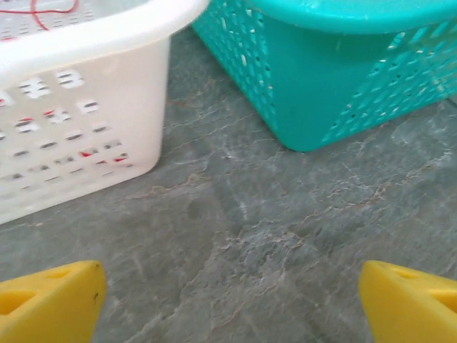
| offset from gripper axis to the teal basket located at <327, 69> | 3.5 centimetres to the right and 6.1 centimetres up |
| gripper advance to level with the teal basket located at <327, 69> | 4.0 centimetres |
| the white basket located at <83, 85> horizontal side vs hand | left |
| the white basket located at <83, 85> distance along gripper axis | 2.3 centimetres |
